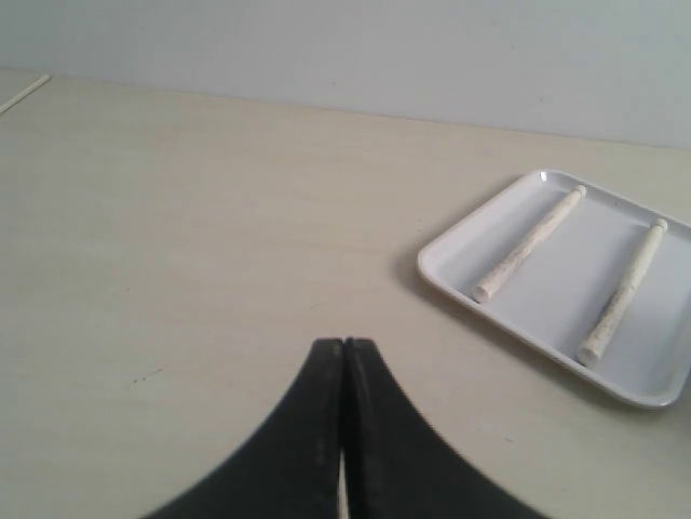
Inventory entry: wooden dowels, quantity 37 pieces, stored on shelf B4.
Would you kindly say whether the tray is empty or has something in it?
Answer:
The tray has two pale sticks lying in it.
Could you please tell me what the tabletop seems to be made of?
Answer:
The tabletop seems to be made of light-coloured wood.
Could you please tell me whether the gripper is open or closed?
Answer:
It looks closed.
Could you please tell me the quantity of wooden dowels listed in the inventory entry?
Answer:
The entry lists 37 pieces.
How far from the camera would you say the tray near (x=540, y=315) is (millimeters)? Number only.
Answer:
392
